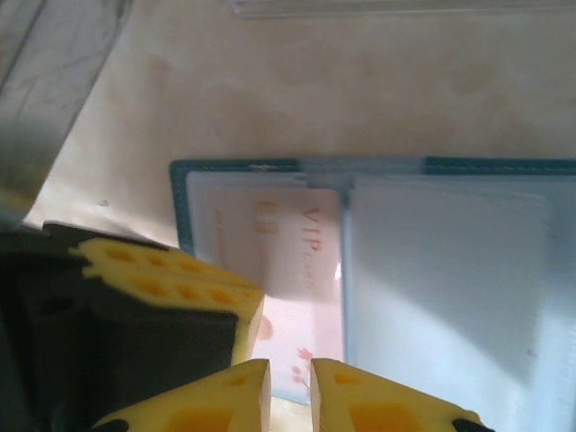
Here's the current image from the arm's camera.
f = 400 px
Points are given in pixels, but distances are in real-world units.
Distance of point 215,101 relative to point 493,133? 9.6 cm
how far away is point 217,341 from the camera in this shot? 9.9 cm
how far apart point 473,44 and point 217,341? 10.6 cm
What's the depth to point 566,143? 10.8 cm
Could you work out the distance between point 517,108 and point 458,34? 2.7 cm
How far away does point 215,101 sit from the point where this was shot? 15.1 cm
